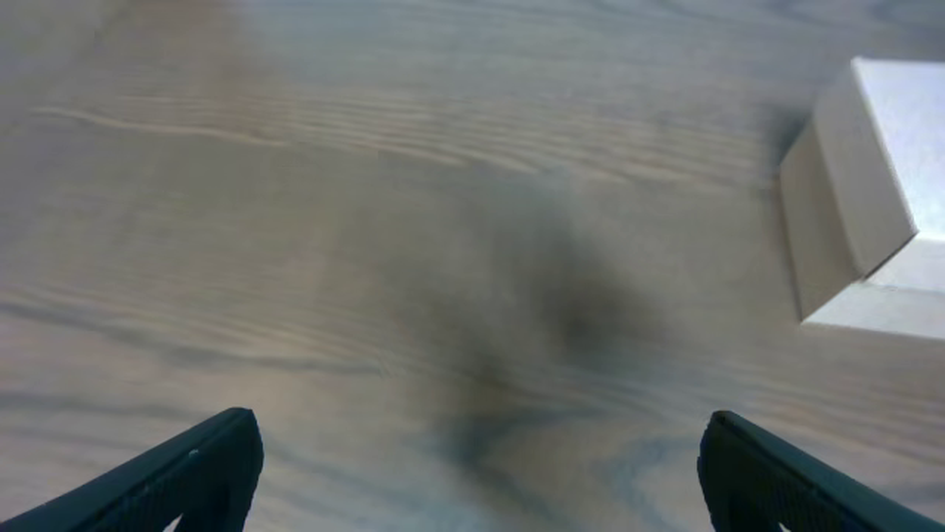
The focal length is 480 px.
(1) To get the tool pointing straight at the box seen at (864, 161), which way do I go and by how much?
Solution: 21.2 cm to the right, then 1.0 cm up.
(2) Tool tip moves 10 cm along its heading. Still short of the box afterwards?
Solution: Yes.
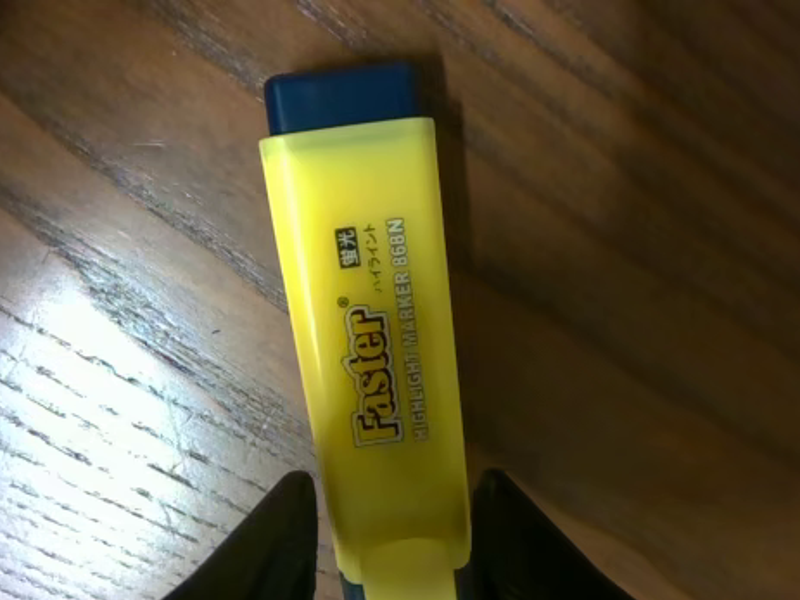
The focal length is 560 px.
(3) To get the tool pointing straight at the highlighter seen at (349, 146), which way do I go and by how much?
Solution: 0.5 cm to the left, then 6.0 cm up.
